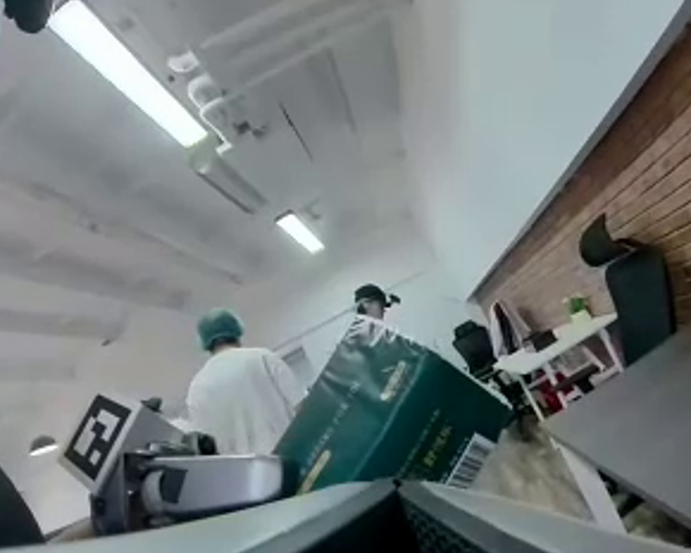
depth difference (point 272,215 farther than point 91,182) (meters) = 0.9
which nearer point 670,122 or point 234,230 = point 670,122
camera depth of point 103,339 (meters) = 4.2
measured distance point 103,339 to point 234,230 (meters) = 2.2
point 396,53 z distance from camera (meters) = 2.4
3D distance between point 91,182 and point 396,53 (meters) = 2.5
